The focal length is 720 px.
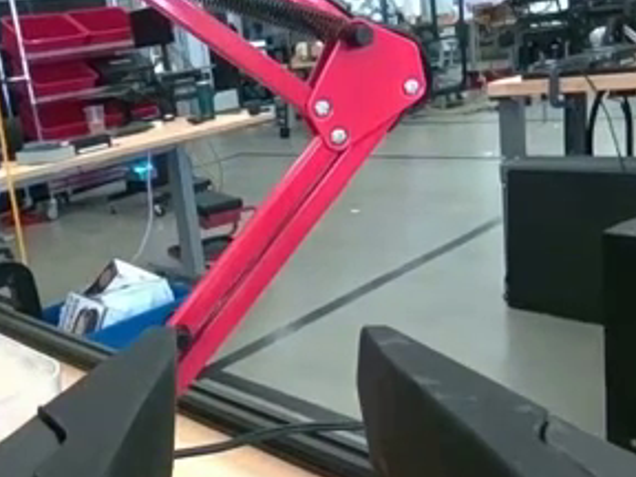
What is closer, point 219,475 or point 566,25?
point 219,475

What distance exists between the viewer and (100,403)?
0.074m

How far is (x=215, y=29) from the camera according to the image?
276 mm

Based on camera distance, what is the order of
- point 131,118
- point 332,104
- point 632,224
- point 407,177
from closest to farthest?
1. point 332,104
2. point 632,224
3. point 131,118
4. point 407,177

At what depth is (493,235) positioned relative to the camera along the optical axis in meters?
3.684

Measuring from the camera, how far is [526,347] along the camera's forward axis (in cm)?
249.1

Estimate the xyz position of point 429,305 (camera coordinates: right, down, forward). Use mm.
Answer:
(420, 263, 2904)

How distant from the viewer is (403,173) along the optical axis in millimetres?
5153

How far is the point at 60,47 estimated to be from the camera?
14.275 feet

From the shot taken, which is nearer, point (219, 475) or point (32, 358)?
point (219, 475)

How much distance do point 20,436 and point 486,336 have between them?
2.628 meters

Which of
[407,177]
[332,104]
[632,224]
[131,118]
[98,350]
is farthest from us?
[407,177]

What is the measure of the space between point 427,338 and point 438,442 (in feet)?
8.476

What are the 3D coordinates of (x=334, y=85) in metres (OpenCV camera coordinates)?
(0.006, -0.064, 0.301)

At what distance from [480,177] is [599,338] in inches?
95.73

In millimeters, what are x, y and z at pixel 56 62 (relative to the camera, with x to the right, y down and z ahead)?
(-1677, -1132, 4353)

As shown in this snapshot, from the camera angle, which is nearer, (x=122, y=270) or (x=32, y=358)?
(x=32, y=358)

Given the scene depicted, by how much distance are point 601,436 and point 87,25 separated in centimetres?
384.6

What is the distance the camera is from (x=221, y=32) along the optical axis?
0.277 m

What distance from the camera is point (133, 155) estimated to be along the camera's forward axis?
8.533ft

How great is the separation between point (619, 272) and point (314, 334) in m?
1.242

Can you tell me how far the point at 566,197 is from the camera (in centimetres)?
257.6

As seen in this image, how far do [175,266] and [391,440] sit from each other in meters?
3.305
